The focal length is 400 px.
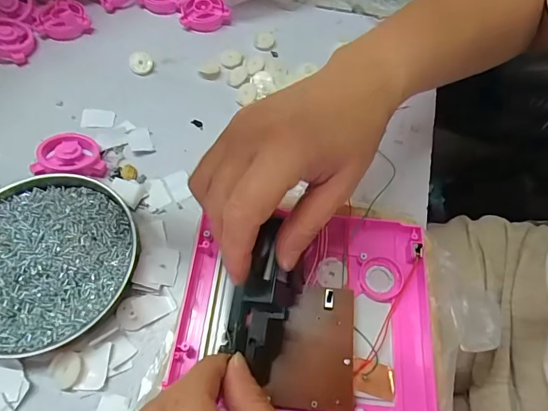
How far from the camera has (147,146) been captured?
37.1 cm

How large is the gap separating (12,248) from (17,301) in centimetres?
3.9

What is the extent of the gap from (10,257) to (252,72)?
0.270 m

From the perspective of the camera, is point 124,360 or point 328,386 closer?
point 328,386

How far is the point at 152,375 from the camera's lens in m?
0.261

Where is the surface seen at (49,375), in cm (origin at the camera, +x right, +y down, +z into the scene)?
(-15.4, 11.7, 28.2)

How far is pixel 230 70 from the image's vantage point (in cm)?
41.7

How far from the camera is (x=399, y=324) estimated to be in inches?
10.69

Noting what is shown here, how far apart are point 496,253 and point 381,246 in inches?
6.76

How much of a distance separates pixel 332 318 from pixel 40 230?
0.227 meters

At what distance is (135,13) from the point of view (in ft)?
1.506

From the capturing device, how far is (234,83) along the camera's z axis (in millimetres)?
410

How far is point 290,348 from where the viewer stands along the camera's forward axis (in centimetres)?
25.5

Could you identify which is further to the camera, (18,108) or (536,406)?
(18,108)

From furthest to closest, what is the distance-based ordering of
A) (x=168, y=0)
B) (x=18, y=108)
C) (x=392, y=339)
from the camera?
1. (x=168, y=0)
2. (x=18, y=108)
3. (x=392, y=339)

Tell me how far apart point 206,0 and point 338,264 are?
1.108 ft

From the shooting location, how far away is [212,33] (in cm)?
44.0

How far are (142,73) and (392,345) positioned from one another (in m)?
0.346

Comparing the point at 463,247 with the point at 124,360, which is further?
the point at 463,247

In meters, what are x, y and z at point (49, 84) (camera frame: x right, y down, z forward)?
(-0.225, -0.122, 0.402)

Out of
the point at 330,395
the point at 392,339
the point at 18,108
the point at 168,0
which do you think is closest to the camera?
the point at 330,395

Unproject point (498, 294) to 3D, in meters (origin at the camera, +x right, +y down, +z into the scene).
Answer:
(0.211, 0.083, 0.370)

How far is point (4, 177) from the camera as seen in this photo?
0.356 m
